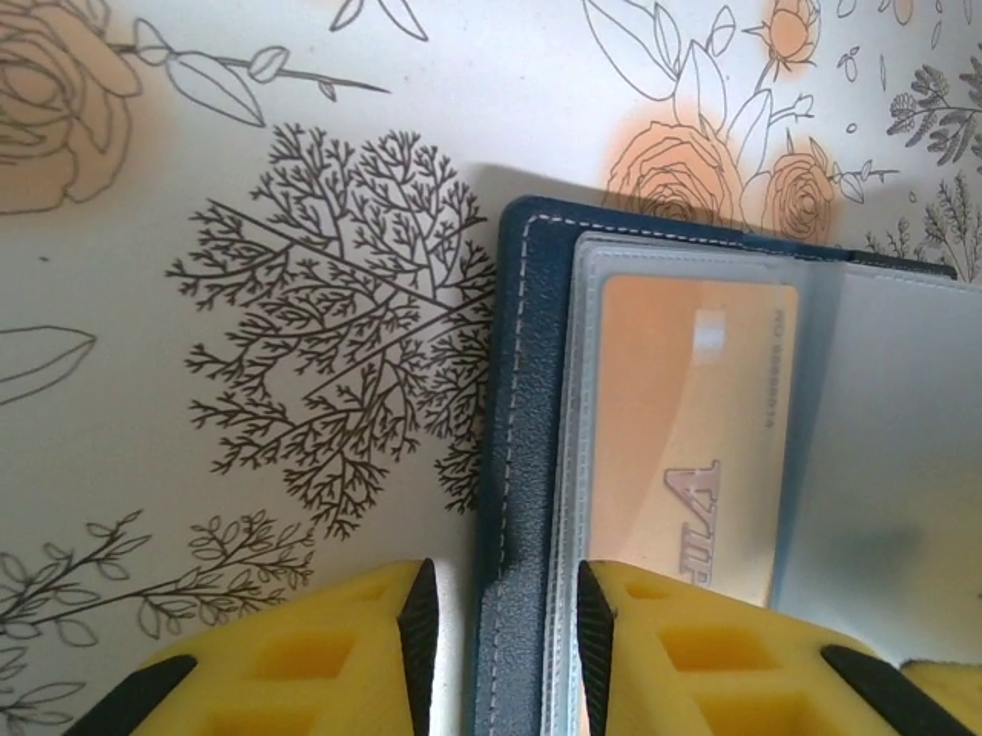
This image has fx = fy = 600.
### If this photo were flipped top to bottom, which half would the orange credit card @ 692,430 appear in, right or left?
right

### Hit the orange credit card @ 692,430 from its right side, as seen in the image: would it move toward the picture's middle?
yes

